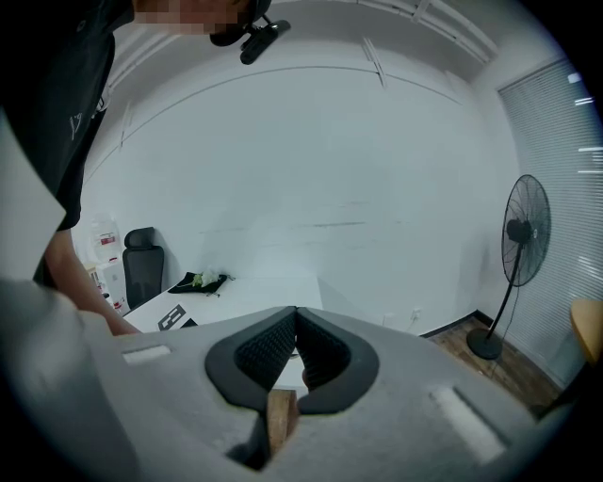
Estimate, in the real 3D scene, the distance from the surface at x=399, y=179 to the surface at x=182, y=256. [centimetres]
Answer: approx. 151.6 centimetres
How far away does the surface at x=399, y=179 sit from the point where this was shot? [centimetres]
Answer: approx. 69.7 centimetres
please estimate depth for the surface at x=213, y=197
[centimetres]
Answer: approx. 77.4 centimetres
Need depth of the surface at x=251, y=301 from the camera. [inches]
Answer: approx. 24.0 inches
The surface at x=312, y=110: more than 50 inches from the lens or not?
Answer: no
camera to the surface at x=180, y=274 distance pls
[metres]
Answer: approx. 0.892 metres
